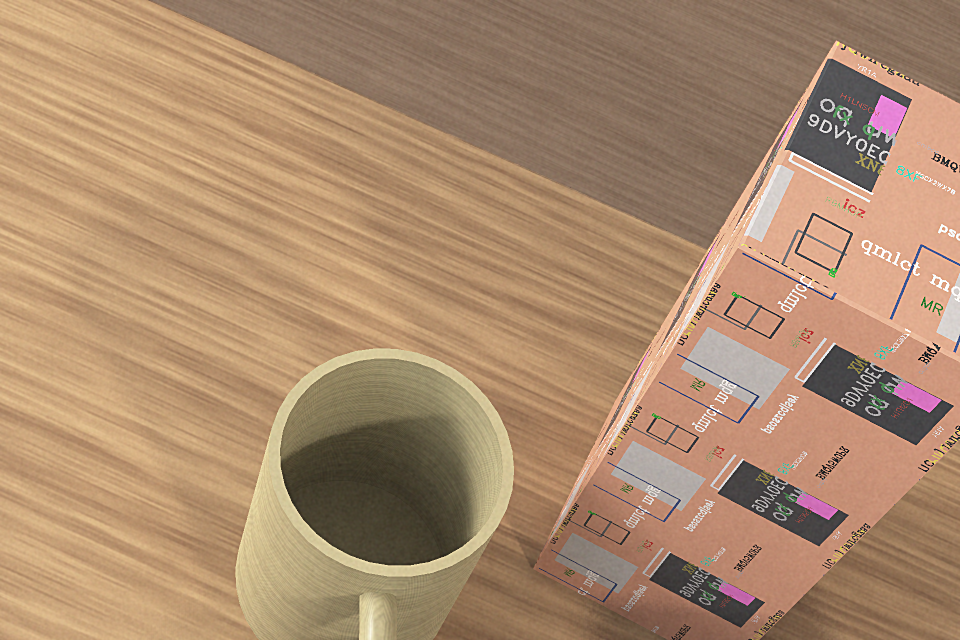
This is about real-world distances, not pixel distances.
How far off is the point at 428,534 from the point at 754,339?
0.17 metres

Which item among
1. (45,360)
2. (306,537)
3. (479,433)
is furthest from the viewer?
(45,360)

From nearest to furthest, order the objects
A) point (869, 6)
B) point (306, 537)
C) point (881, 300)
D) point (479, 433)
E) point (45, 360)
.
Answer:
point (881, 300) → point (306, 537) → point (479, 433) → point (45, 360) → point (869, 6)

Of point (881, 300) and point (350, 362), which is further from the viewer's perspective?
point (350, 362)

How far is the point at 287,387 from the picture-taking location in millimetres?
627

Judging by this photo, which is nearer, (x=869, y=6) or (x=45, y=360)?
(x=45, y=360)

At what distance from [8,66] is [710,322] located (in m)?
0.30

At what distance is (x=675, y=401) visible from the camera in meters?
0.50

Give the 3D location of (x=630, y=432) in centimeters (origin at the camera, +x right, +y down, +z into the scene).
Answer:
(3.9, 3.0, 52.4)

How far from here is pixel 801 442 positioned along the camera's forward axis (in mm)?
492

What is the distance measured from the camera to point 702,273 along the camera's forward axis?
0.53 metres

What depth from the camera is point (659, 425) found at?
515 millimetres

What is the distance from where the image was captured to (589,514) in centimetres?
57.0

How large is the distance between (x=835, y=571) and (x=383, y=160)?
201 millimetres

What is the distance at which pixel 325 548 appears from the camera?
0.51 m

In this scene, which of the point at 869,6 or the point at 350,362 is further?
the point at 869,6

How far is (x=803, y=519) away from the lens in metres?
0.52

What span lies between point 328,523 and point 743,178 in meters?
1.02

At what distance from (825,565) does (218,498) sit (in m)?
0.19

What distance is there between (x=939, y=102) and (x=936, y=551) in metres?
0.22

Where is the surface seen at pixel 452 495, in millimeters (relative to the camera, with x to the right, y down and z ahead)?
(-8, 51, 582)

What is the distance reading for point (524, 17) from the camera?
160.8cm

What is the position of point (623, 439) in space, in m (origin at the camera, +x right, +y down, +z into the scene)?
(0.038, 0.032, 0.528)
